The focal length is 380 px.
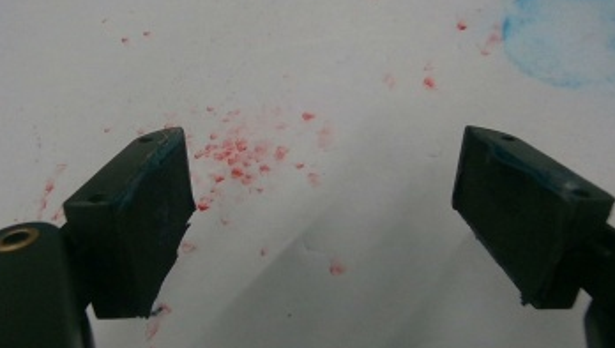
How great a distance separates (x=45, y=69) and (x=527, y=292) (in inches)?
8.77

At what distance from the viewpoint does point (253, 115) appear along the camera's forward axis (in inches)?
5.91

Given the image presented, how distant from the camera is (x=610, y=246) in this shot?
0.071 metres

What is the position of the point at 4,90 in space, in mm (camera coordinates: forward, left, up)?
(189, 152, 42)

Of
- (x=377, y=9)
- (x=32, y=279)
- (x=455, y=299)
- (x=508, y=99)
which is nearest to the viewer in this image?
(x=32, y=279)

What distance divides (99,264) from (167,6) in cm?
15.9

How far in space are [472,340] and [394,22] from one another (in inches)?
4.71

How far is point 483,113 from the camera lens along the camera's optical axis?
13.0cm

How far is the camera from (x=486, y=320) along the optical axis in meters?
0.103

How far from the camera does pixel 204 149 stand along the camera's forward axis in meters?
0.148

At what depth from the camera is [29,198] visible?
15.4 centimetres

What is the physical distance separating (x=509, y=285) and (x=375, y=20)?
0.112 metres

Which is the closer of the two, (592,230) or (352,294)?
(592,230)

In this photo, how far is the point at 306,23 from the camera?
0.545 ft

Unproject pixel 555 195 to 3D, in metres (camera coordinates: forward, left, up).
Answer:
(0.071, -0.046, -0.004)

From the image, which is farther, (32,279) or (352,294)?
(352,294)

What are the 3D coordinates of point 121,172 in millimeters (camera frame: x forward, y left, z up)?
(81, 40, 0)

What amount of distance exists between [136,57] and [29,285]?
14.5cm

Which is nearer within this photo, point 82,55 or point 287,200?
point 287,200

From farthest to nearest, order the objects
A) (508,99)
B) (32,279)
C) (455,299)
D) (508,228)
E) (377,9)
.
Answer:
(377,9) → (508,99) → (455,299) → (508,228) → (32,279)

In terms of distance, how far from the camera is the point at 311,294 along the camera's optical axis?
116mm

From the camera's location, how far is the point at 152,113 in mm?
161

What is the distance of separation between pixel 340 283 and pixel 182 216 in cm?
5.0
